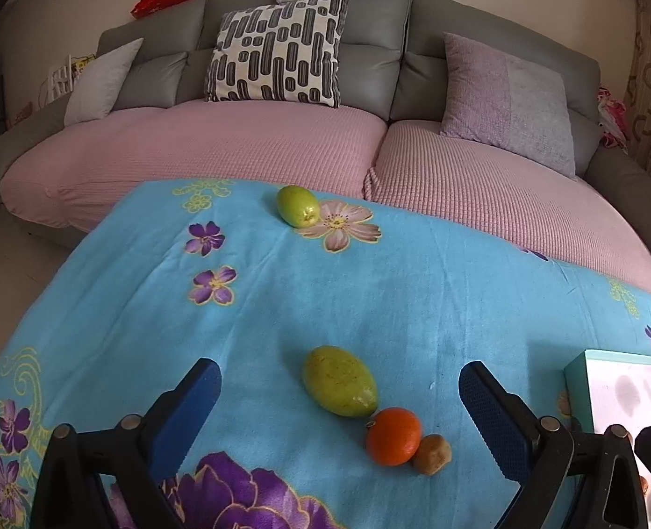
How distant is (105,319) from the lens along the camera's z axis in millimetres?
185

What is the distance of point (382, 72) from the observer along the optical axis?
0.713 metres

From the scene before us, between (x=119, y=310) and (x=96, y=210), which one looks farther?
(x=96, y=210)

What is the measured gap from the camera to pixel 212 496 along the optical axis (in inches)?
4.45

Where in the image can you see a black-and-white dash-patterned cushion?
[279,51]

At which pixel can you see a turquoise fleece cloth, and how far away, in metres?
(380,284), 0.241 metres

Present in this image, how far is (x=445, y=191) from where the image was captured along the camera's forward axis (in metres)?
0.389

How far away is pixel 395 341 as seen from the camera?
0.662 feet

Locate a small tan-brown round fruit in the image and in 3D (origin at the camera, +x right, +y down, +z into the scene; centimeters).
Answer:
(433, 455), at (6.1, 10.8, 12.8)

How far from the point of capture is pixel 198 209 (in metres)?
0.293

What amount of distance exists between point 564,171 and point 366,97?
0.594 m

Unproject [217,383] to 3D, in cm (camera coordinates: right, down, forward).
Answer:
(-4.4, 4.8, 10.3)

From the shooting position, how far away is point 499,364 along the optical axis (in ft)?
0.617

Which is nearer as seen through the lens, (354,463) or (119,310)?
(354,463)

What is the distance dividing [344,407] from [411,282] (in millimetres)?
132

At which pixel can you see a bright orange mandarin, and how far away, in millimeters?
(394, 436), 132 millimeters

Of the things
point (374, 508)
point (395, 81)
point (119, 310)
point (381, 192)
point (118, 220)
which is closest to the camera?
point (374, 508)

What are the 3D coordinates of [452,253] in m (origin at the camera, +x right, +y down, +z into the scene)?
(0.130, -0.012, 0.275)

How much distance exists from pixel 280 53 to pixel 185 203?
1.832 feet

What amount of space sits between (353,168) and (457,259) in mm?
255

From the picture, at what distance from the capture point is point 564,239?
33.6 centimetres
